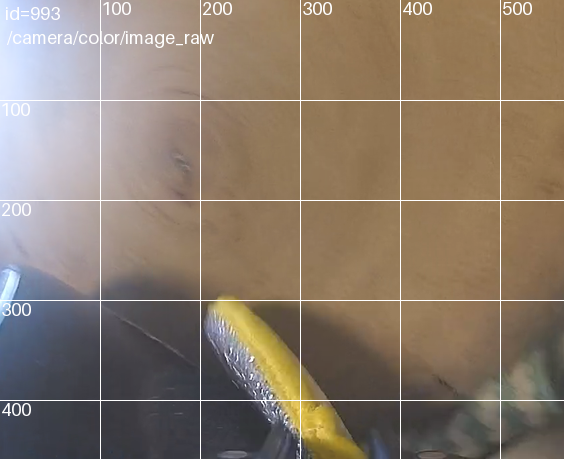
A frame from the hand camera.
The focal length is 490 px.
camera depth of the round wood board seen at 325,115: 16.7 cm
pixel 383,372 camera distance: 19.9 cm
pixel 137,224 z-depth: 23.0 cm
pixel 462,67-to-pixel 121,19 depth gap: 5.0 cm
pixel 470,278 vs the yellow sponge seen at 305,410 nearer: the yellow sponge seen at 305,410
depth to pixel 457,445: 19.1 cm
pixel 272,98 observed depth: 17.3 cm
